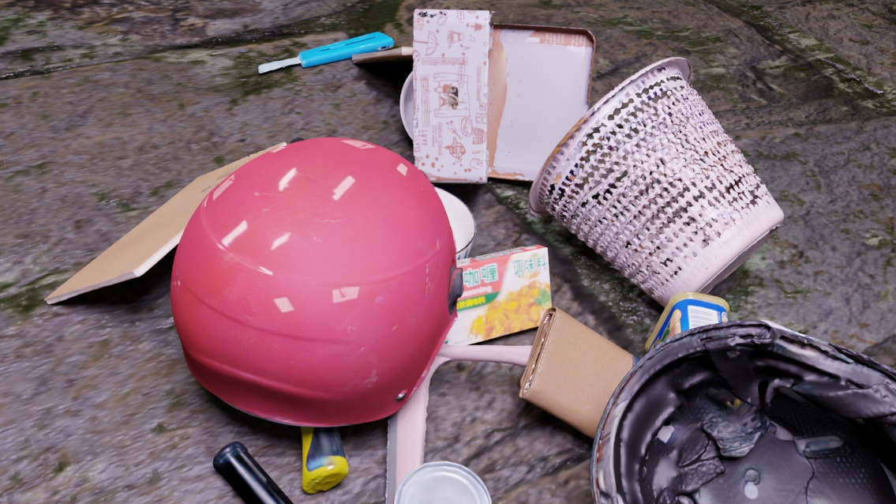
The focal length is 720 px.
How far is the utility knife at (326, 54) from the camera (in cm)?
99.0
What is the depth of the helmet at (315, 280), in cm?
53.3
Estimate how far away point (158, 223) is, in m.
0.660
